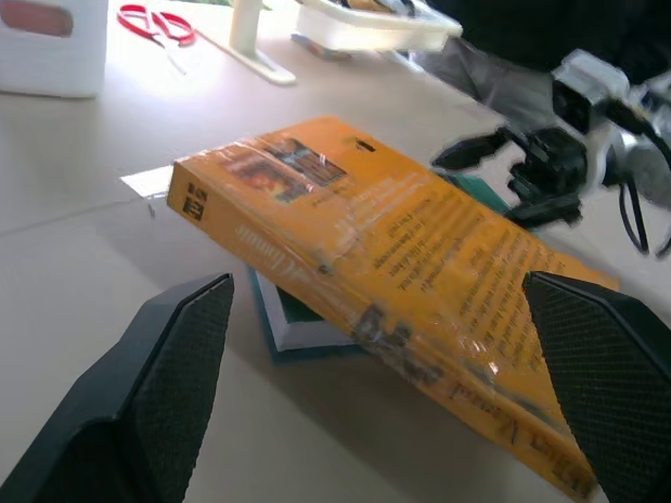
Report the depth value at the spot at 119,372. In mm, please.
about 62 millimetres
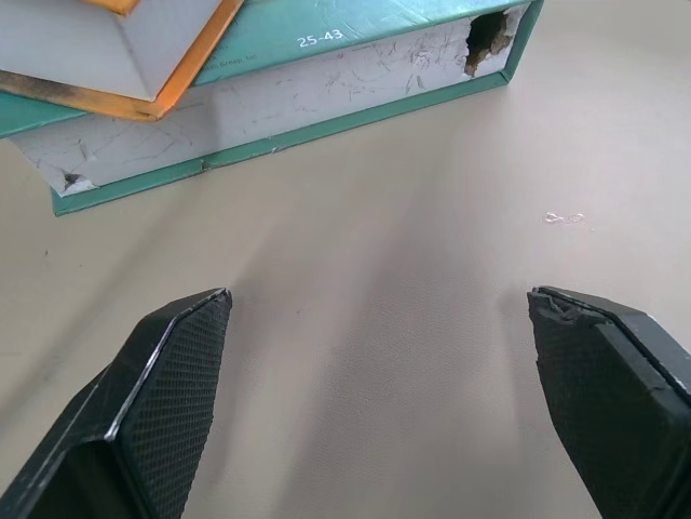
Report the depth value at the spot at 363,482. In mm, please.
about 90 millimetres
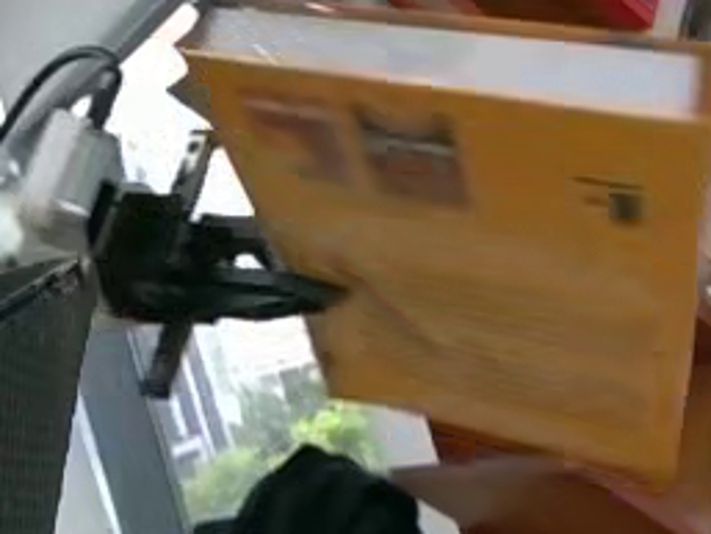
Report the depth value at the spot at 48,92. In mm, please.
about 543 millimetres
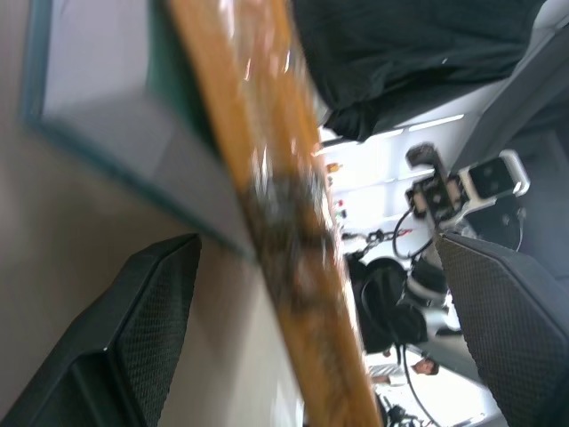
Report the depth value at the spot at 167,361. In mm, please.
about 79 millimetres
